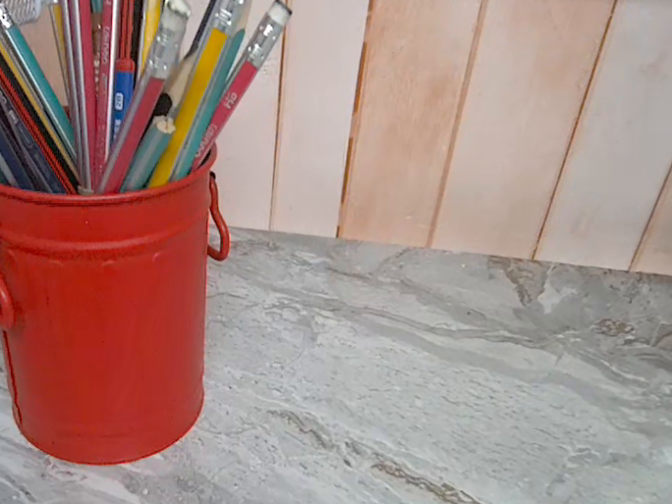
Q: Tell me if the surface at (186, 318) is farther away than the surface at (552, 6). (Y/N)
A: N
Q: Measure the surface at (186, 318) to the surface at (324, 18), straight line.
A: That's roughly 251 mm.
Q: Given the surface at (630, 489) and the surface at (126, 162), return the one farther from the camera.
A: The surface at (630, 489) sits farther back.
Q: The surface at (561, 380) is how far from the camera?
A: The depth is 363 mm.
Q: How much distance separates the camera from the surface at (324, 18)?
A: The camera is 449 mm from the surface at (324, 18).
Q: Estimate the real-world distance between the surface at (630, 489) and the surface at (126, 162).
A: Somewhere around 245 mm.
